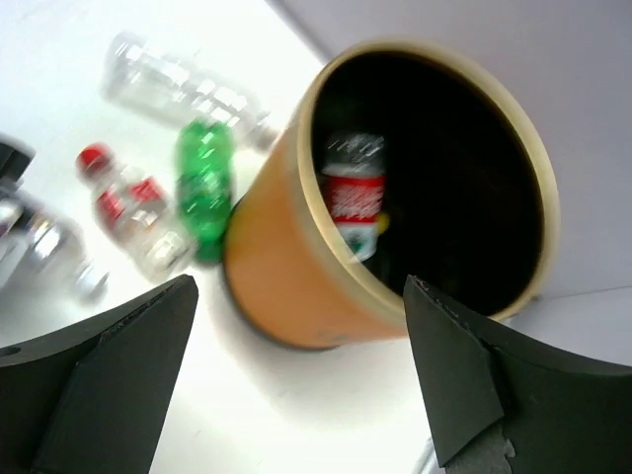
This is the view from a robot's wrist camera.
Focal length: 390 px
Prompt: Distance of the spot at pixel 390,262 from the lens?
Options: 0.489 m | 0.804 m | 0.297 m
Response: 0.489 m

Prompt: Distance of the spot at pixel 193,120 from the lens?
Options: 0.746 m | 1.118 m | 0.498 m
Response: 0.498 m

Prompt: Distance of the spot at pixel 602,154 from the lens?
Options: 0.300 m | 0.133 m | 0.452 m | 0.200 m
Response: 0.452 m

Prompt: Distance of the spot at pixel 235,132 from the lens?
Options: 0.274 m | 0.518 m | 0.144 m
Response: 0.518 m

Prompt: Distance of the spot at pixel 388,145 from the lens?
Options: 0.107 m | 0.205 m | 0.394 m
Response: 0.394 m

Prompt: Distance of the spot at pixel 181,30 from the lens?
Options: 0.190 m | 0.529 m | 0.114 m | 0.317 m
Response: 0.529 m

